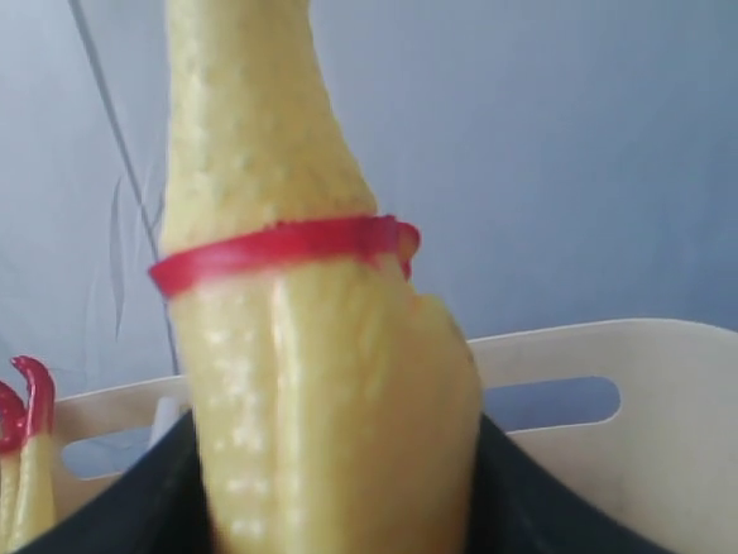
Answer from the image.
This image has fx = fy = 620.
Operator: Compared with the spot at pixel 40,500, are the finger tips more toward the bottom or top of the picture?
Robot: top
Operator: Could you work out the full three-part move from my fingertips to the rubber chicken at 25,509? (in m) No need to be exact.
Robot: left: 0.14; down: 0.12; forward: 0.13
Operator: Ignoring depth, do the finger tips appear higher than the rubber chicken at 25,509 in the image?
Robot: yes
